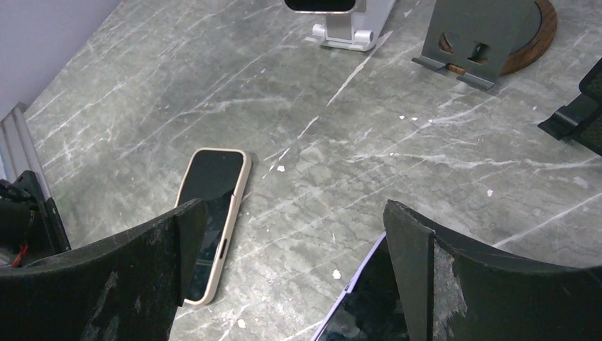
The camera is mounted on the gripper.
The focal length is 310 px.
**Question:** Test item: indicate whether the phone at (218, 170) is located left or right of the gripper.
**Answer:** Left.

**Question:** How far to the side of the end effector does the silver stand at (352, 30) lie?
**Answer:** Right 4.9 cm.

**Question:** What's the approach-axis offset to the phone at (218, 170) from the fingertips?
**Answer:** 12.2 cm.

**Question:** Advance the TCP 30 cm along its approach direction: would it remain short of the silver stand at (352, 30)?
**Answer:** No.

